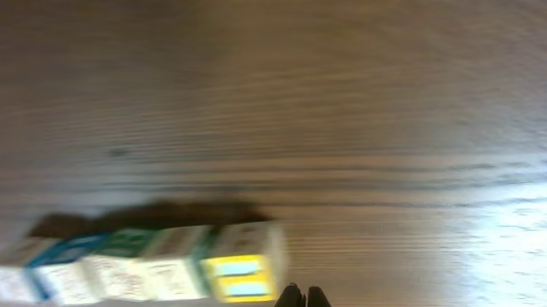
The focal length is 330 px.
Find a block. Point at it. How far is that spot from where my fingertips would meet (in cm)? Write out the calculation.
Where the fingertips would meet: pixel (300, 303), depth ~ 9.5 cm
Block: pixel (247, 262), depth ~ 15.9 cm
Forward = object depth - fingertip depth = 15.9 - 9.5 = 6.4 cm
Right of the fingertips ~ -2.6 cm
Down from the fingertips ~ 0.4 cm
Distance = sqrt(forward**2 + right**2 + down**2) = sqrt(6.4**2 + (-2.6)**2 + 0.4**2) = 6.9 cm
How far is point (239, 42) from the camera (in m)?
0.145
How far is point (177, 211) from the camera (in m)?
0.191
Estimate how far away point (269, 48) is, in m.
0.144
